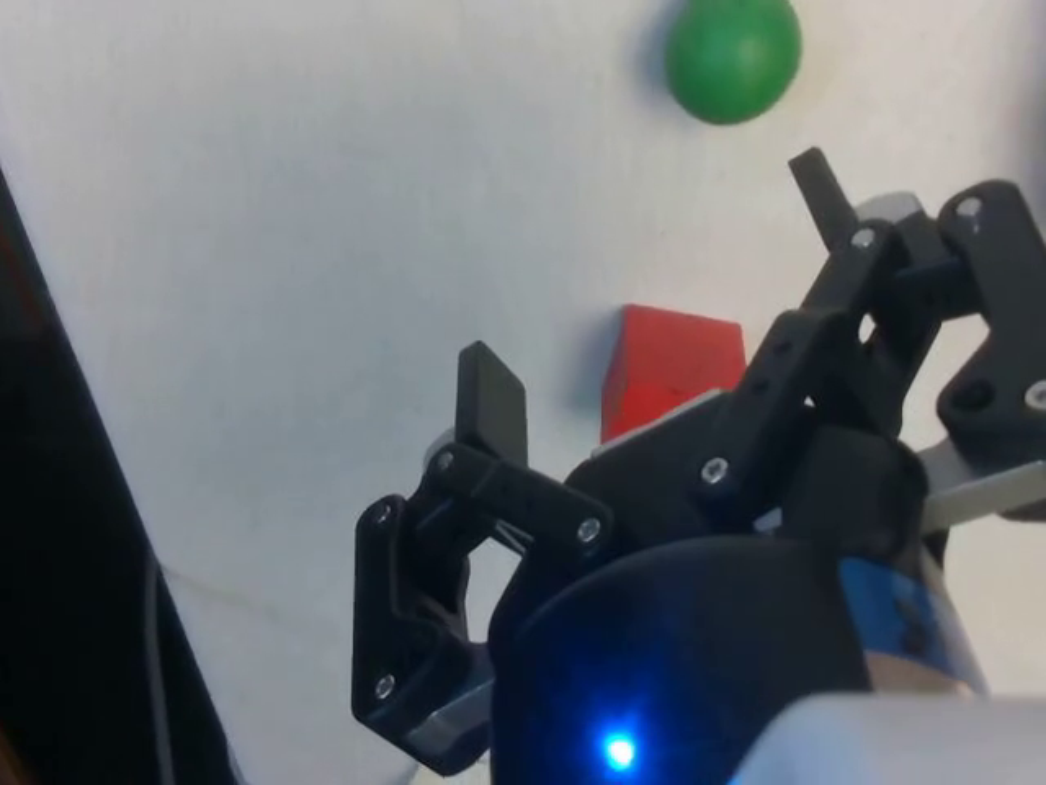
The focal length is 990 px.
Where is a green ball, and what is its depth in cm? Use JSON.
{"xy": [734, 58], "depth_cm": 30.3}
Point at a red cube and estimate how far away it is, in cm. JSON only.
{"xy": [670, 367], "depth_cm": 38.6}
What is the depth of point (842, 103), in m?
0.351
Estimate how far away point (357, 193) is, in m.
0.389
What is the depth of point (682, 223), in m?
0.386
